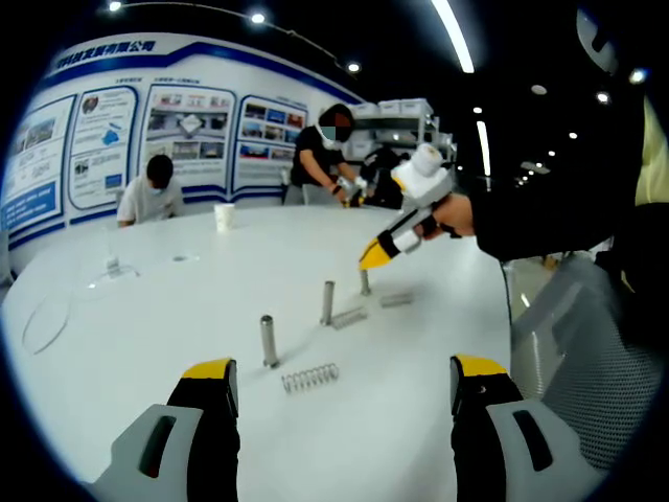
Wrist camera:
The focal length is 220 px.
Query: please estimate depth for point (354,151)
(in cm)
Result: Somewhere near 266.2 cm.
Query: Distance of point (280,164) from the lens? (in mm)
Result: About 2460 mm.
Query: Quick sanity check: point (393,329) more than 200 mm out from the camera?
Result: yes
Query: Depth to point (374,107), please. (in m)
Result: It's 2.250 m away.
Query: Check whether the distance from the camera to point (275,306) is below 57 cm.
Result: yes
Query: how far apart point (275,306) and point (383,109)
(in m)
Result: 2.732 m
